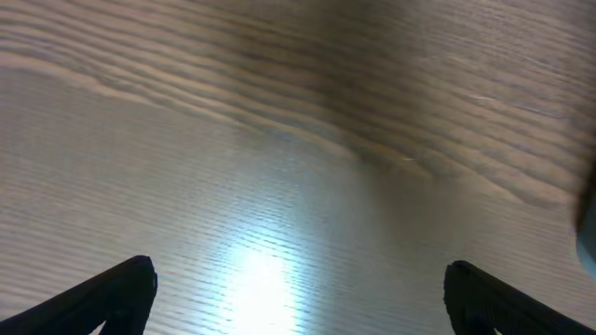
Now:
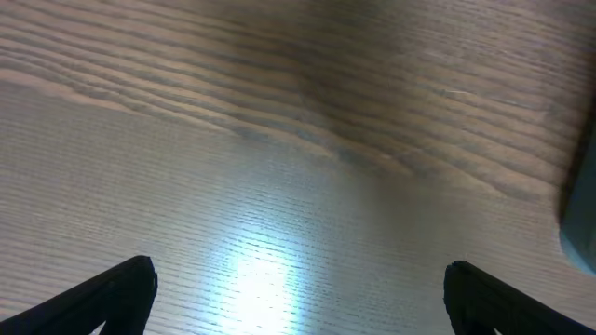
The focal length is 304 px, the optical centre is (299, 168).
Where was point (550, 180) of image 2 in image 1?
[569, 189]
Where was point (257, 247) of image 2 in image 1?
[274, 245]
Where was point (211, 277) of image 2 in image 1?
[228, 274]
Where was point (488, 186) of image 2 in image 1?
[506, 192]
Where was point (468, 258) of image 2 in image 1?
[480, 262]
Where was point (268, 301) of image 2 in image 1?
[283, 299]
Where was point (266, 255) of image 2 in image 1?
[283, 253]
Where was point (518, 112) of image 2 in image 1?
[539, 119]
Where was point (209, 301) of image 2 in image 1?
[223, 298]
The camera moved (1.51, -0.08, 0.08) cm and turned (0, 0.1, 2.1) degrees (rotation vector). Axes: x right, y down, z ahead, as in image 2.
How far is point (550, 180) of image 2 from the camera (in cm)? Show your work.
Match in image 1: (569, 189)
Lens distortion: small
Without the rotation = (569, 189) rotated by (0, -0.1, -2.1) degrees = (569, 179)
Disparity in x = 569 - 550 = 19 px
Pixels from centre = 569 - 299 = 270 px
Depth = (focal length × move right - pixels from centre × move ahead) / disparity = (304 × 1.51 - 270 × 0.08) / 19 = (459.04 - 21.6) / 19 = 437.44 / 19 = 23.0 cm
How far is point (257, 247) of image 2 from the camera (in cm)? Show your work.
Match in image 1: (274, 245)
Lens distortion: small
Without the rotation = (274, 245) rotated by (0, -0.1, -2.1) degrees = (276, 246)
Disparity in x = 276 - 257 = 19 px
Pixels from centre = 276 - 299 = -23 px
Depth = (focal length × move right - pixels from centre × move ahead) / disparity = (304 × 1.51 - (-23) × 0.08) / 19 = (459.04 - (-1.84)) / 19 = 460.88 / 19 = 24.3 cm
